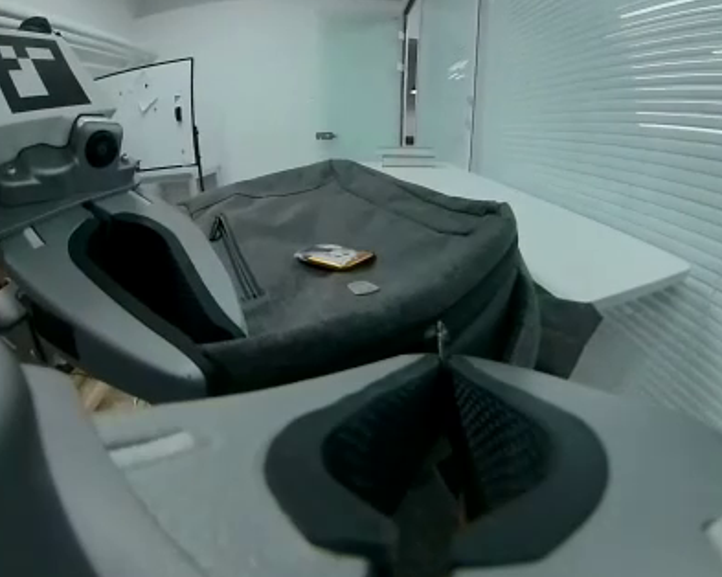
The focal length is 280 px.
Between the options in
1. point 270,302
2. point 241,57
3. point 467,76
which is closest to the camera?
point 270,302

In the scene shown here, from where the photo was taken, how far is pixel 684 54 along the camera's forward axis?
124mm

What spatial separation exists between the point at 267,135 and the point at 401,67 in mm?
1610

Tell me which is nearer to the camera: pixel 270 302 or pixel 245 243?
pixel 270 302

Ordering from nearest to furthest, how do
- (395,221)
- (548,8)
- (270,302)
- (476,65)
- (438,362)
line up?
(438,362)
(270,302)
(395,221)
(548,8)
(476,65)

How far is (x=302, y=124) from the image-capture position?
267.2 centimetres

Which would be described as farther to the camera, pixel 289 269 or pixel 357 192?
pixel 357 192

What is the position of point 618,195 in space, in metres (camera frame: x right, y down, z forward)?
(0.468, -0.152, 0.347)

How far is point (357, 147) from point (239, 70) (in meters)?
1.532

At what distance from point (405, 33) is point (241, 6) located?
1.805 metres

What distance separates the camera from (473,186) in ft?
2.286

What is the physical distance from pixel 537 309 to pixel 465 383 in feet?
0.315

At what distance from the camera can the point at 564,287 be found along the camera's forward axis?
0.238 m

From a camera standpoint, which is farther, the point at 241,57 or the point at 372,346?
the point at 241,57

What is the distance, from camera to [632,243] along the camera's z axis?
0.300m

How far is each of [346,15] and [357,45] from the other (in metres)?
0.349

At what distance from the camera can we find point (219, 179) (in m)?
2.988

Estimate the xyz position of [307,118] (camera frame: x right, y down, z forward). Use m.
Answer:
(-0.652, -1.725, 2.643)

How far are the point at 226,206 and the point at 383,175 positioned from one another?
0.221 meters

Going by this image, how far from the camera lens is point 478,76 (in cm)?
78.0

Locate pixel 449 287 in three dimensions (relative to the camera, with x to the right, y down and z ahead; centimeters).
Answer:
(4.2, 0.1, 13.1)

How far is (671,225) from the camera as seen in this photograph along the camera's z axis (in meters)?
0.252

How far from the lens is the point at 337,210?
1.159 ft
